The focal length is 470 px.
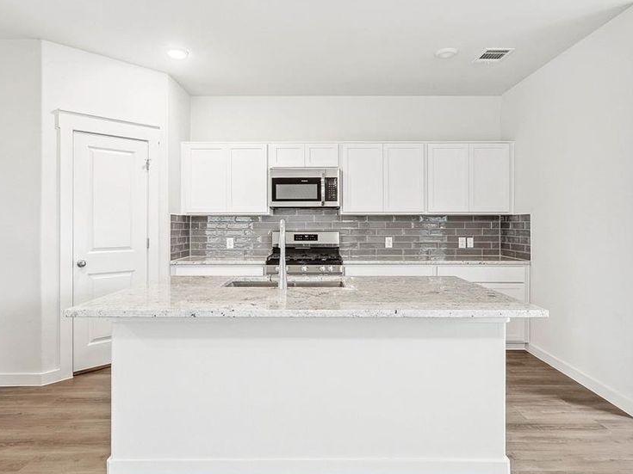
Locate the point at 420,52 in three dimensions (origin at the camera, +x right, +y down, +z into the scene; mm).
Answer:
(879, -1560, 3959)

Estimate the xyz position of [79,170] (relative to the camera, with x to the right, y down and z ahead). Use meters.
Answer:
(-2.01, -0.56, 3.86)

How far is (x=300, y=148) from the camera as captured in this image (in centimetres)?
495

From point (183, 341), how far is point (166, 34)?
97.0 inches

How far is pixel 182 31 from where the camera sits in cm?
345

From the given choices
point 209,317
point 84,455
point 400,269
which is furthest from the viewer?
point 400,269

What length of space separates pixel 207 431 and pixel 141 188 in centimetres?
268

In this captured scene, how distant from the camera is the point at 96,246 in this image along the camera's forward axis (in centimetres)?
397

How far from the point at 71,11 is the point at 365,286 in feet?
8.93

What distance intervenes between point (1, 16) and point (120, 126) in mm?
1171

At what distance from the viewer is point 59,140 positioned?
3715mm

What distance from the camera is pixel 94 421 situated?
9.71 feet

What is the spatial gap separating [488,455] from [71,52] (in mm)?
4137

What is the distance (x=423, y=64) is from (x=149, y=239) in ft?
9.86

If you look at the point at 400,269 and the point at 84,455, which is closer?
the point at 84,455

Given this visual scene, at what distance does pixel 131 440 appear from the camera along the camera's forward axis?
2.28 m

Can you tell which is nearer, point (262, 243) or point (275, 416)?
point (275, 416)

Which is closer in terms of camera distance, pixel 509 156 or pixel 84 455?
pixel 84 455

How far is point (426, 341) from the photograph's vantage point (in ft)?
7.59

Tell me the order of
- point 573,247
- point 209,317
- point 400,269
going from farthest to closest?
point 400,269 > point 573,247 > point 209,317

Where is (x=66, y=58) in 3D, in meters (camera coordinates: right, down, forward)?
(-2.06, -1.47, 3.74)

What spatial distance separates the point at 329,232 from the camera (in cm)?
527

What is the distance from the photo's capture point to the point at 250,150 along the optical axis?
4.91 metres
